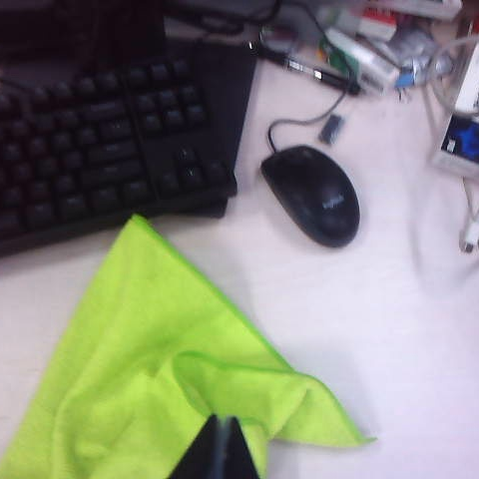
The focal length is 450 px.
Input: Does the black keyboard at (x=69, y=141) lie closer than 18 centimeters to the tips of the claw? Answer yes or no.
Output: No
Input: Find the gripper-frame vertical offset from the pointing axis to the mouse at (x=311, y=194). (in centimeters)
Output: 7.2 centimeters down
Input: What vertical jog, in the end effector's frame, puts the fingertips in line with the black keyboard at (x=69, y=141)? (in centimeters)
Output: 2.8 centimeters down
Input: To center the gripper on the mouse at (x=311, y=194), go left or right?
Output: Right
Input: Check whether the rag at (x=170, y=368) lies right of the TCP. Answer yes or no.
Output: No
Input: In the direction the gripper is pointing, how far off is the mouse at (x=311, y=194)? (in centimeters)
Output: 29.1 centimeters
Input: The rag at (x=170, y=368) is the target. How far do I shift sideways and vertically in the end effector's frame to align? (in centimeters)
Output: 5.7 centimeters left and 14.4 centimeters down
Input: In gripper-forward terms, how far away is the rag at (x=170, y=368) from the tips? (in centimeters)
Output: 16.0 centimeters
